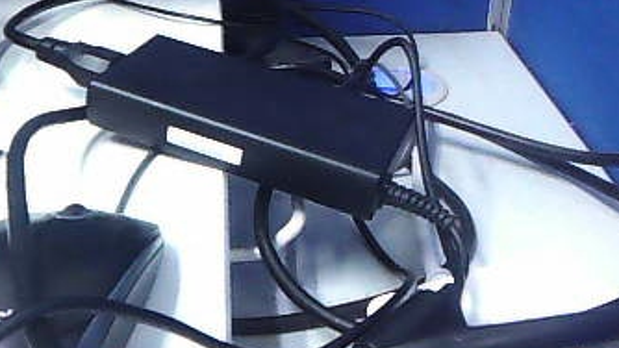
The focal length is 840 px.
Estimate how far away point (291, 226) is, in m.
0.338
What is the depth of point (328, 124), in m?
0.343
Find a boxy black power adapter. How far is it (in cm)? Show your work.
Location: (312, 139)
Opposite edges: (107, 69), (397, 166)
Size in the image = √((397 − 107)² + (166 − 69)²) = 306 px
Physical size ≈ 12.9 cm
Distance = focal length × physical size ÷ size in the image = 840 × 12.9 ÷ 306 = 35.4 cm
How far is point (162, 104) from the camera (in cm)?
34.5
